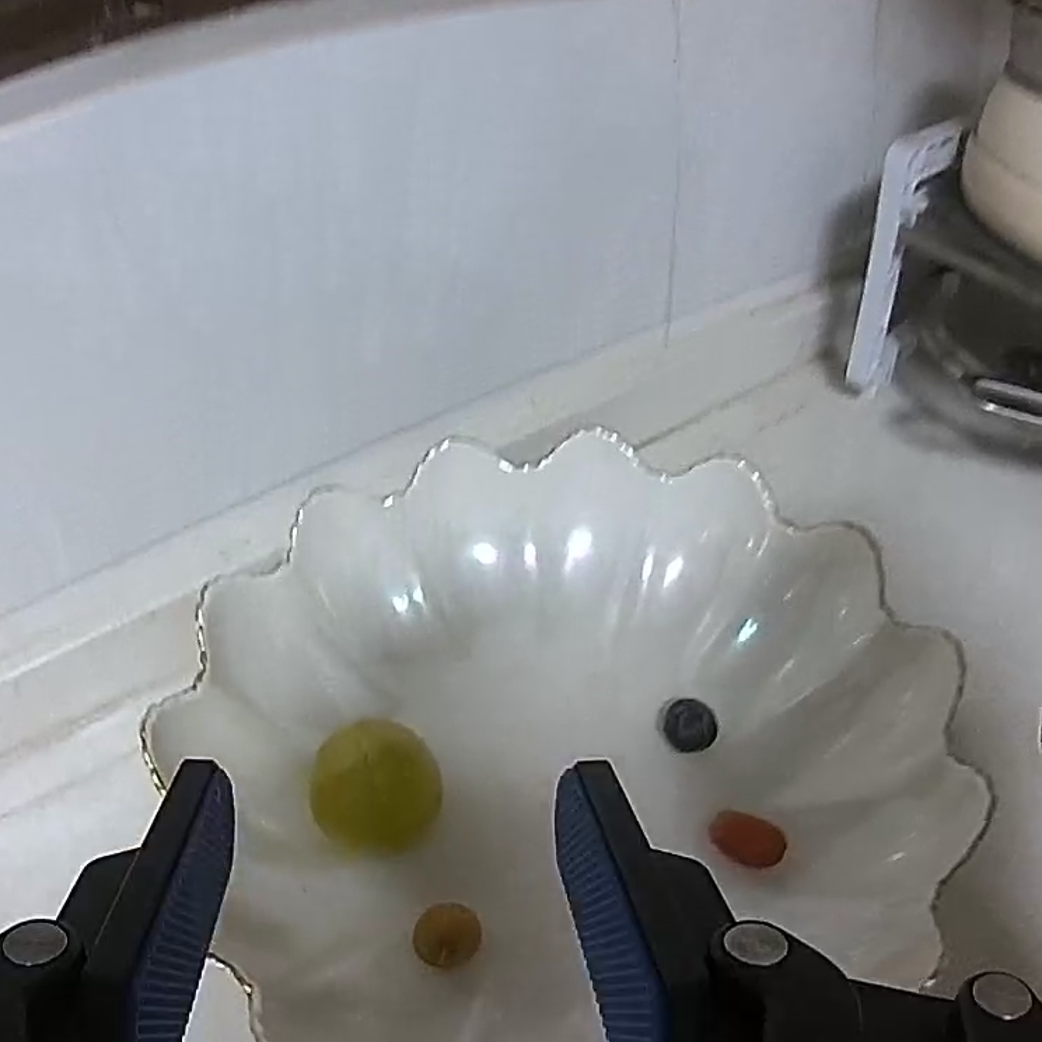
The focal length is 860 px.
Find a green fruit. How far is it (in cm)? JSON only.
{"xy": [376, 783], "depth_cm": 28.4}
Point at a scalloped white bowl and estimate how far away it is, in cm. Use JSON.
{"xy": [492, 605], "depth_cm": 36.6}
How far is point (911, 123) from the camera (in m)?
0.446
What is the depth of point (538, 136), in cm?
33.0
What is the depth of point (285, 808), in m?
0.303
